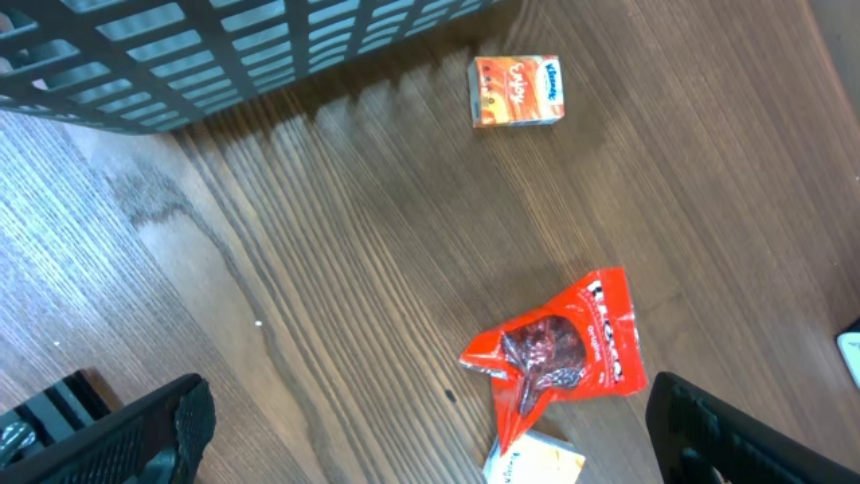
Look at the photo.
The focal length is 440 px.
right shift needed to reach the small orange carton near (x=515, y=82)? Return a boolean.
True

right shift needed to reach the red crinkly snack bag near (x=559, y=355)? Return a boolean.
True

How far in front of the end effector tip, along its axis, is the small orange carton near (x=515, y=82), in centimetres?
30.0 cm

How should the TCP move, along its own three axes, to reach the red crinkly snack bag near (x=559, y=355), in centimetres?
Right: 10.3 cm, down: 15.8 cm and forward: 19.9 cm

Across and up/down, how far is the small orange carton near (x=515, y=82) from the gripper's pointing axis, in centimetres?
Right: 6.9 cm and up: 3.4 cm

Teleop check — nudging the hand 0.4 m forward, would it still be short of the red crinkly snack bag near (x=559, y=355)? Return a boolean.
False

